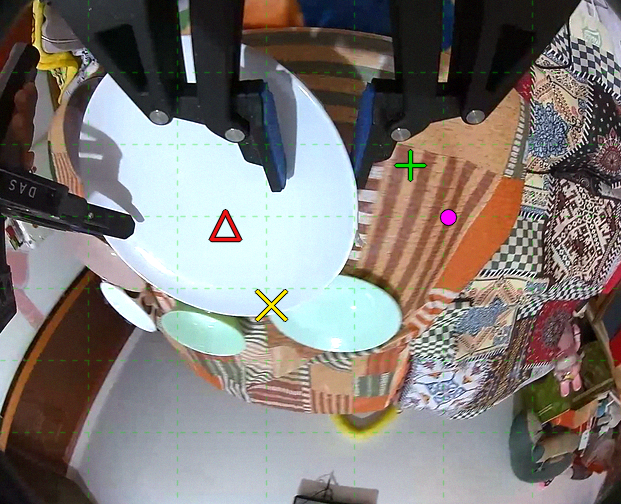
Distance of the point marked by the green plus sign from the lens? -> 19.8 cm
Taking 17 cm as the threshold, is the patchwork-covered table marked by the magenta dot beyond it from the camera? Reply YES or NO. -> YES
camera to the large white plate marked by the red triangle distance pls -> 15.1 cm
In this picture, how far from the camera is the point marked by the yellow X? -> 16.8 cm
